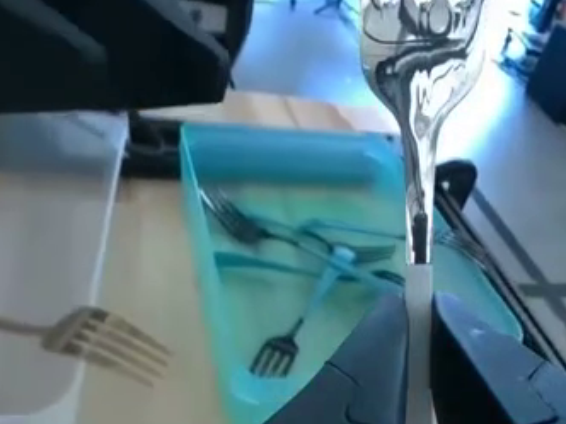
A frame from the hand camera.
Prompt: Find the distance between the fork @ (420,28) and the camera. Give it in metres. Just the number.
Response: 0.106

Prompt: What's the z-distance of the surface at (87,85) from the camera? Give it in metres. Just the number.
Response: 0.106

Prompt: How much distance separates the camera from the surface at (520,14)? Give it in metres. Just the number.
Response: 4.205

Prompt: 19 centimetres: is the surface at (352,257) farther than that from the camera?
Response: Yes

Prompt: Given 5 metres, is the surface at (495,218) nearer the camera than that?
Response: Yes

